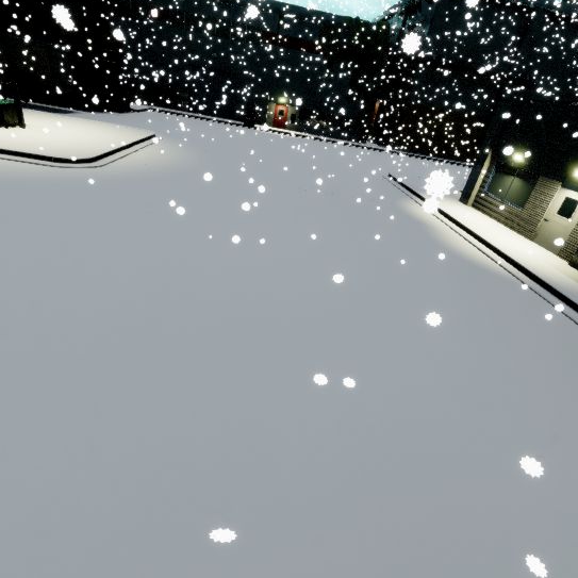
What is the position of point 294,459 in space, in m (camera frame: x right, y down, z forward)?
(0.07, 2.03, 4.04)

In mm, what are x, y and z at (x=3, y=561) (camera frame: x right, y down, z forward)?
(-2367, 2265, 2813)

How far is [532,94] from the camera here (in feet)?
126

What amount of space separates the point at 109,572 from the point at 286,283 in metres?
5.74

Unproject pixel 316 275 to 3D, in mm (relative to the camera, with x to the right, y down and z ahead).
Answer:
(690, -336, 8447)

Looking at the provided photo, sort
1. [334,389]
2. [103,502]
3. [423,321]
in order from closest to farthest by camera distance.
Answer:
[103,502]
[334,389]
[423,321]

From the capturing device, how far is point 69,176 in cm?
1202

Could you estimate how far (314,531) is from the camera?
11.2ft

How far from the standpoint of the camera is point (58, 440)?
3766 mm

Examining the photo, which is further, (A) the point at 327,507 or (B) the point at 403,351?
(B) the point at 403,351

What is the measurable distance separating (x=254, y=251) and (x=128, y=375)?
5030 mm

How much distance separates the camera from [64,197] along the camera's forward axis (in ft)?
33.4

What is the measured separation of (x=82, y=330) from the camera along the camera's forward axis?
5380mm

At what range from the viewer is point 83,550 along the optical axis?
2.96m

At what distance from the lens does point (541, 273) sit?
1054 cm

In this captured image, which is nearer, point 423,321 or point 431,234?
point 423,321

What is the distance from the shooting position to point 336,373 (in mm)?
5491

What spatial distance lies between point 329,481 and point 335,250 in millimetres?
7131

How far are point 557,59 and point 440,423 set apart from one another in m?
49.3

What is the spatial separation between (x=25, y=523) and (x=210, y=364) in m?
2.60

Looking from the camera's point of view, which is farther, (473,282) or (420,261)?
(420,261)

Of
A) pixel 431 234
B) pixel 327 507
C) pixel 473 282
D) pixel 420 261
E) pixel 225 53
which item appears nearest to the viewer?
pixel 327 507

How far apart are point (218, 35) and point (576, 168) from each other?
34.9 meters
